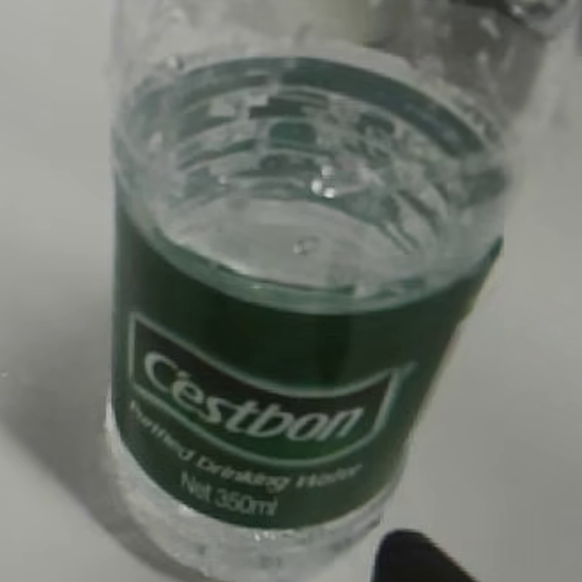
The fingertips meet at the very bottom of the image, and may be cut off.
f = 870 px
Q: How would you describe where the bottle @ 280,349 is, relative to the fingers, on all three gripper axes (cm)? Use a full sentence.
A: To bring the fingertips to the bottle @ 280,349, the gripper must move 1 centimetre right, 3 centimetres up and 0 centimetres forward.
